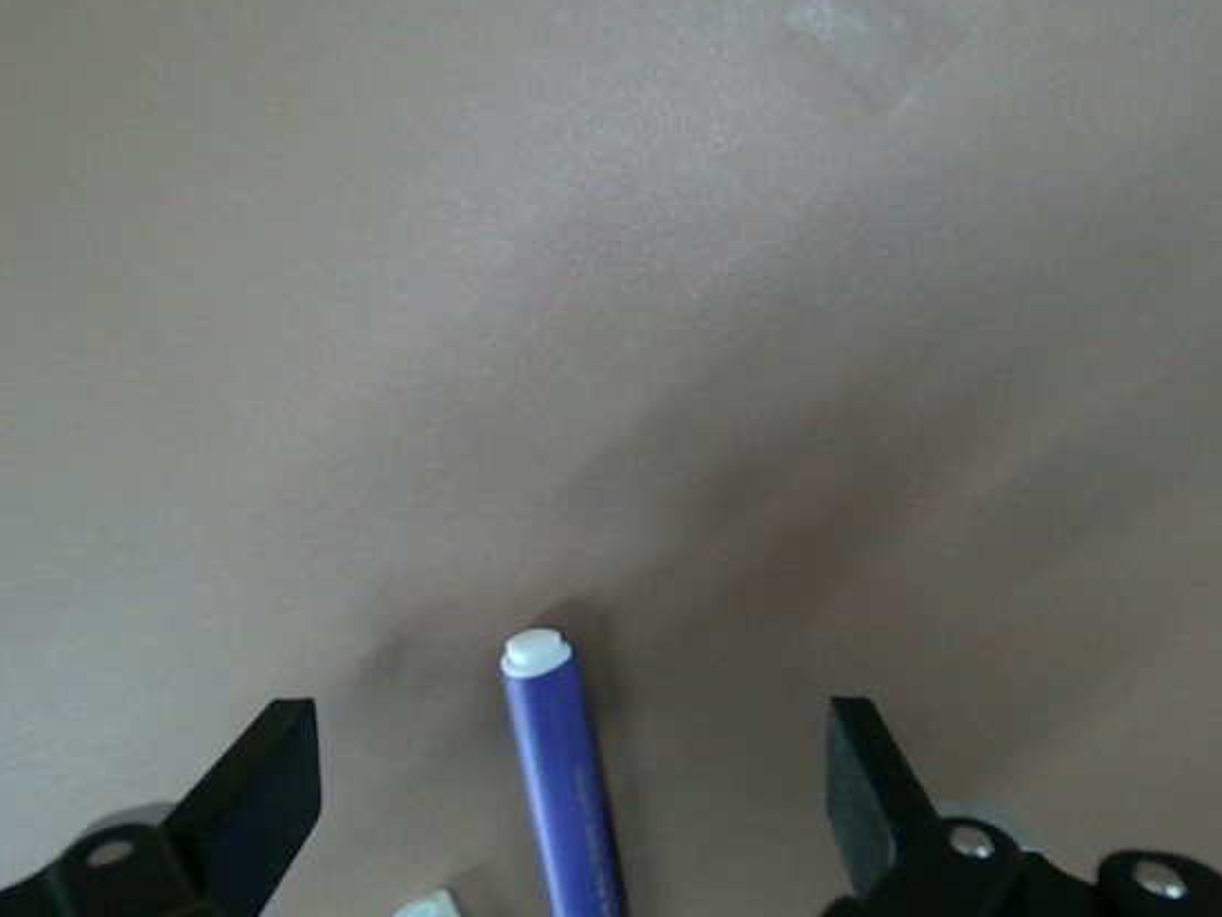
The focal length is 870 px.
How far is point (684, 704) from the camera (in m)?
0.177
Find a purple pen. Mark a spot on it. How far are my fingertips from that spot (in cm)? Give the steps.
Where the fingertips would meet: at (573, 718), depth ≈ 16.4 cm
Purple pen: at (562, 780), depth ≈ 17.2 cm
Ahead = object depth - fingertip depth = 17.2 - 16.4 = 0.8 cm
Right of the fingertips ≈ -0.3 cm
Down from the fingertips ≈ 1.5 cm
Total distance = √(ahead² + right² + down²) = √(0.8² + (-0.3)² + 1.5²) = 1.7 cm
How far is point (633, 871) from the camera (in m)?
0.183
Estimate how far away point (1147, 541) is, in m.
0.165
